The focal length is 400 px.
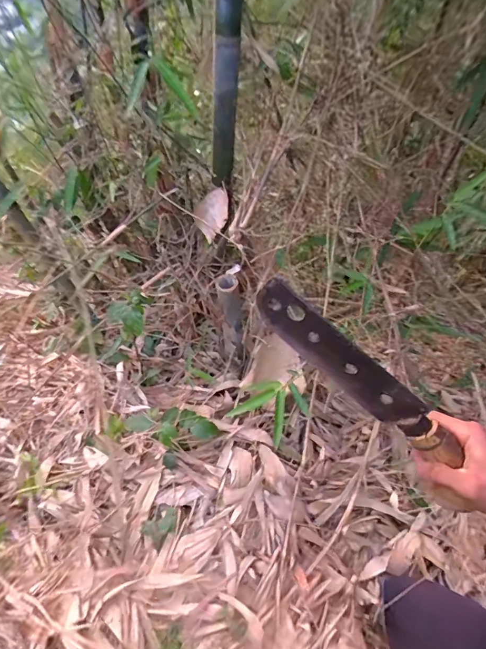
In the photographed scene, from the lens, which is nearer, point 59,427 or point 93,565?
point 93,565

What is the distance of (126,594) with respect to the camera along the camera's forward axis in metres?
1.125

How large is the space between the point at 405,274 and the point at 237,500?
1.288m

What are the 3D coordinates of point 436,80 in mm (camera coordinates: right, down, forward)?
(1126, -1420, 2310)

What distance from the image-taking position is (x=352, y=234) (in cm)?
164.9

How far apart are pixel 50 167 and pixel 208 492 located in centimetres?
145.3

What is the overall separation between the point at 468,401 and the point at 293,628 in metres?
1.280

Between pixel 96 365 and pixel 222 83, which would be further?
pixel 96 365

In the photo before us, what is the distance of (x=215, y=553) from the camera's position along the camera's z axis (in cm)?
119.3

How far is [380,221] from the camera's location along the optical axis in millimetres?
1586

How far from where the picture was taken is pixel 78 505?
50.66 inches

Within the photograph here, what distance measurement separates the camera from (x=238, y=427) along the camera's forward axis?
142.2 centimetres

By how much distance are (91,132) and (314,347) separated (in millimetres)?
1825

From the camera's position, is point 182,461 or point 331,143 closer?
point 182,461

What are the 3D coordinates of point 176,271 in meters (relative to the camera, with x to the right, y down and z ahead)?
(-0.274, -0.217, 1.616)

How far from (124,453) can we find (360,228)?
48.76 inches

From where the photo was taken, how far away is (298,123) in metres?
2.041

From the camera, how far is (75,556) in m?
1.207

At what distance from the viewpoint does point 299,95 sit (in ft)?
5.257

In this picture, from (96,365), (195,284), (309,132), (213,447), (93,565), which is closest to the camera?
(93,565)

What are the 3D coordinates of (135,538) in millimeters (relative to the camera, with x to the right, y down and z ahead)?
(-330, 653, 1226)

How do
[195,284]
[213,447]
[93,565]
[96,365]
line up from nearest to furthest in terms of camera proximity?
1. [93,565]
2. [213,447]
3. [195,284]
4. [96,365]

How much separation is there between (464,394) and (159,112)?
1.781m
